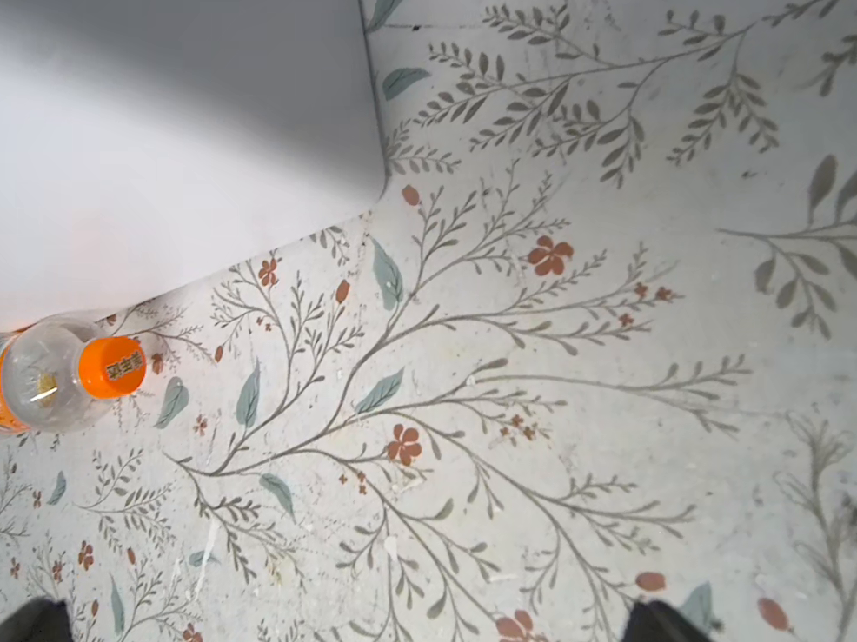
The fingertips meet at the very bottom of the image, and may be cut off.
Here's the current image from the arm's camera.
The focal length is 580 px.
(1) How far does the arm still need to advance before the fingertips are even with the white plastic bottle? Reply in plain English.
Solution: 20.9 cm or so.
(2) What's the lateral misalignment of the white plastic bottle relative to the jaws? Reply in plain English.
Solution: About 17.0 cm left, I think.
